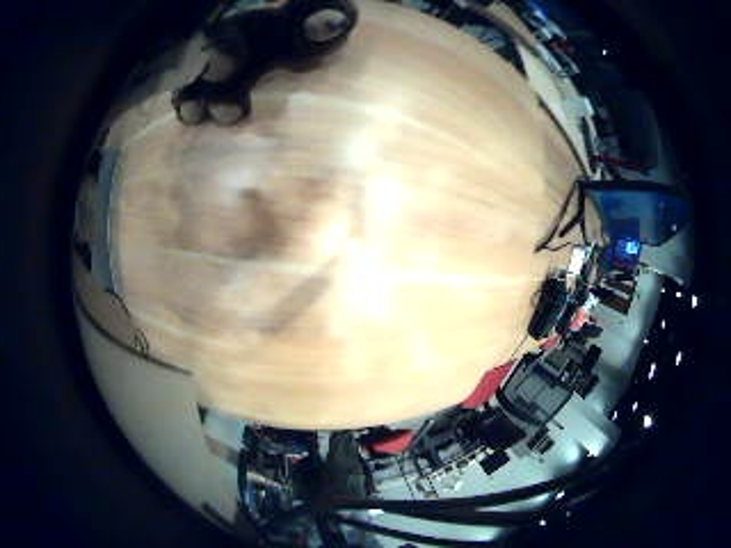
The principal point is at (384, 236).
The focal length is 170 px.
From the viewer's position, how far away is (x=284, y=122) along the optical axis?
11.6 cm

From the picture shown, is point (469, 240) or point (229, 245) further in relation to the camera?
point (469, 240)

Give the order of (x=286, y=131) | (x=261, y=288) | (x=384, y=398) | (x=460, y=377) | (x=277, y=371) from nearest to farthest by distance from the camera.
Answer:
(x=286, y=131)
(x=261, y=288)
(x=277, y=371)
(x=384, y=398)
(x=460, y=377)

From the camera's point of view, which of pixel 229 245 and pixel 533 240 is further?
pixel 533 240

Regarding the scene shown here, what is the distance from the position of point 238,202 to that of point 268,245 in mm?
49

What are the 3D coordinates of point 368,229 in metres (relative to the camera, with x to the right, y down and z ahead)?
(-0.012, -0.021, 0.159)

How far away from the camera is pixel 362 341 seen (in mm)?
183

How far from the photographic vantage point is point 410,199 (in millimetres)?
163

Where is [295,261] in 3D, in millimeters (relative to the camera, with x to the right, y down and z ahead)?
(-79, 9, 147)

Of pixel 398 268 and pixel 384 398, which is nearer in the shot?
pixel 398 268

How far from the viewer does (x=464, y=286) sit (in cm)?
20.7

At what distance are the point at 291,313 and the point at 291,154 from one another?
0.15m

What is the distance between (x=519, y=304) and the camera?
33.9cm

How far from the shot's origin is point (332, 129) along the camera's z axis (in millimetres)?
130

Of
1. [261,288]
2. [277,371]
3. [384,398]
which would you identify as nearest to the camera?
[261,288]

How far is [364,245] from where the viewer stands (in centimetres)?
16.1

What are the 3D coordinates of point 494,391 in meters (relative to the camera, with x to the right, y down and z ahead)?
(0.877, 1.087, 0.917)

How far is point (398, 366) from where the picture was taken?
207mm

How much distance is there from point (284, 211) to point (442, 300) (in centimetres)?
19.7

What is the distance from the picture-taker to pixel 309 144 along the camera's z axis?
12.8cm

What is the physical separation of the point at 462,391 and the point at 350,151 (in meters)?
0.47

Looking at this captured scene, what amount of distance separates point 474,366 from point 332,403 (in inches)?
10.24

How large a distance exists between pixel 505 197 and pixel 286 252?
0.28 metres
